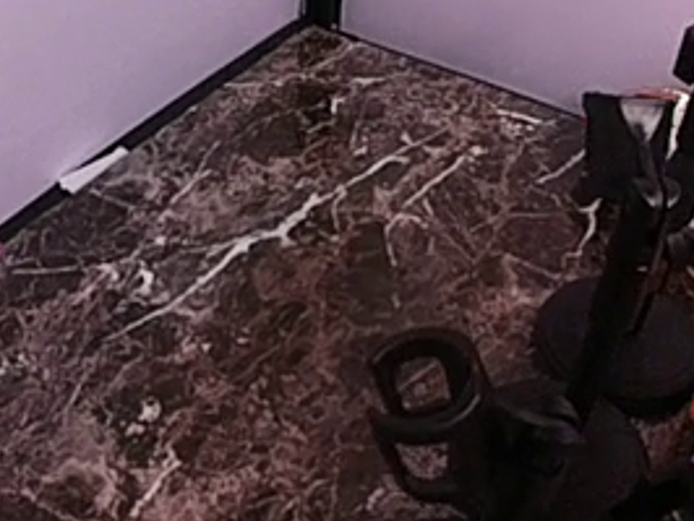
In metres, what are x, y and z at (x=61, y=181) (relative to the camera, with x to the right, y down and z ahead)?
(-0.214, -0.060, 0.648)

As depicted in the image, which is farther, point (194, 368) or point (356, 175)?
point (356, 175)

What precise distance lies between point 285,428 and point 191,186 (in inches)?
8.82

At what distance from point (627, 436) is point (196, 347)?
25.0cm

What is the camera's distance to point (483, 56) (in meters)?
0.85

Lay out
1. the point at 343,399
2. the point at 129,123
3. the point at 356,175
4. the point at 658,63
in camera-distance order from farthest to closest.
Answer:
the point at 658,63 → the point at 129,123 → the point at 356,175 → the point at 343,399

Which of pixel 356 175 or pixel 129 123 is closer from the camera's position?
pixel 356 175

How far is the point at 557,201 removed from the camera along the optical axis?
0.65 metres

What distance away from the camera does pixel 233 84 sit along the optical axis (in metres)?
0.74

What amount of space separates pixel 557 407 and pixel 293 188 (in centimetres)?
38.5

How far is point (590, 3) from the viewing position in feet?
2.52

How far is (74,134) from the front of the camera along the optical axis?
2.114 feet

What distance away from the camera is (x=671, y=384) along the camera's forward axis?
0.50 metres

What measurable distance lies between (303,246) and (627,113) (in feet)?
0.91

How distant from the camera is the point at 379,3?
2.899 ft

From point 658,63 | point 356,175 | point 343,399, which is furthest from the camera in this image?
point 658,63

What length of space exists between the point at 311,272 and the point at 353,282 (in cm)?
2.8

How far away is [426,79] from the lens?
30.54 inches

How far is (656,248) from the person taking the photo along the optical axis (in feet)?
1.17

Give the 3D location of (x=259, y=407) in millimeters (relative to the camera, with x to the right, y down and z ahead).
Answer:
(-48, 81, 488)

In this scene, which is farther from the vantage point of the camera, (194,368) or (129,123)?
(129,123)

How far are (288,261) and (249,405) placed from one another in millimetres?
122

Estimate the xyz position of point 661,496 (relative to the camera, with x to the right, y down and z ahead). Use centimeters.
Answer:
(7.8, 5.8, 20.7)
